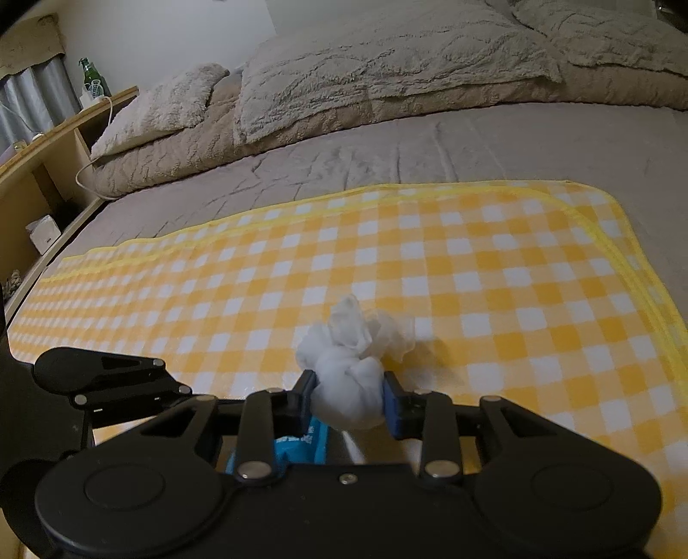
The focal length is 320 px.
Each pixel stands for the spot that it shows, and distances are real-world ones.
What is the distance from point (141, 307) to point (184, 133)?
514 millimetres

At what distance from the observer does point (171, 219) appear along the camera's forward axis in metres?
0.464

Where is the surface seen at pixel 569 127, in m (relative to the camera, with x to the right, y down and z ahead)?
(0.337, -0.265, 0.357)

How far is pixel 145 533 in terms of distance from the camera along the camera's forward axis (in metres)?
0.032

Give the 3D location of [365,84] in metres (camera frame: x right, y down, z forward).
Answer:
(0.025, -0.394, 0.495)

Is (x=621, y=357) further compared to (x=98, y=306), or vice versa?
(x=98, y=306)

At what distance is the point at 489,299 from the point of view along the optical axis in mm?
198

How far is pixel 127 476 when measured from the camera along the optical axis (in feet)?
0.146

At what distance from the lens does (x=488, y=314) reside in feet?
0.625

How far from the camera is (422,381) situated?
0.172 meters

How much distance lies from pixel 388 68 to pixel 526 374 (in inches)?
22.65

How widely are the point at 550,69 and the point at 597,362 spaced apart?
600 mm

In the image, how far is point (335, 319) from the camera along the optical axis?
139mm

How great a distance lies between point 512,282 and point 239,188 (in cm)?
41.4

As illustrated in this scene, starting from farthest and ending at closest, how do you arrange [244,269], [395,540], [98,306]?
[98,306] → [244,269] → [395,540]

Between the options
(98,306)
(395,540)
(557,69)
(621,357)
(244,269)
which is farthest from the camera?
(557,69)

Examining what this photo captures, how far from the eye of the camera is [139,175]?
610 mm

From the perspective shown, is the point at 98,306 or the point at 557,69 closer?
the point at 98,306

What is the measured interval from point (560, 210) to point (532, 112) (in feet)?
1.095

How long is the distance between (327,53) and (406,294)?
58.2cm

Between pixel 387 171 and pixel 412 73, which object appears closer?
pixel 387 171

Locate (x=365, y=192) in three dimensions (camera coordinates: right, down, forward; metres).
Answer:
(0.015, -0.111, 0.324)

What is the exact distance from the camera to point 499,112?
441 mm
